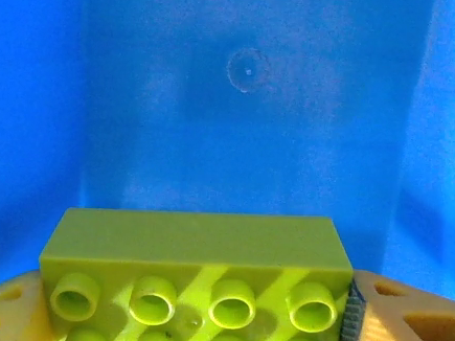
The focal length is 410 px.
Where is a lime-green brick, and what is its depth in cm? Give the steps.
Pixel: (140, 282)
Edge pixels: (45, 287), (345, 302)
Span in the image = √((345 − 45)² + (302 − 287)²) = 300 px
Physical span ≈ 6.1 cm
Distance from the camera = focal length × physical span / span in the image = 410 × 6.1 / 300 = 8.3 cm
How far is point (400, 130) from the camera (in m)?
0.16
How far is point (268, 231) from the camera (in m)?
0.09
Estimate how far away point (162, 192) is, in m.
0.17
